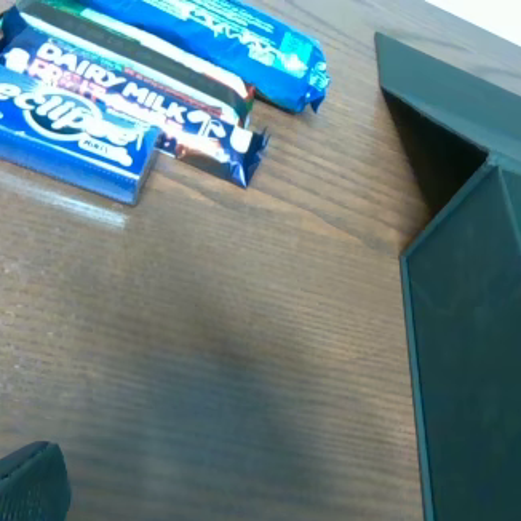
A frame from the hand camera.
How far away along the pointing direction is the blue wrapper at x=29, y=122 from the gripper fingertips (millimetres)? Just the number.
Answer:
159
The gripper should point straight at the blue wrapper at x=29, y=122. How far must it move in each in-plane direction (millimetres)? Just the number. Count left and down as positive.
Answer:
+116, -38
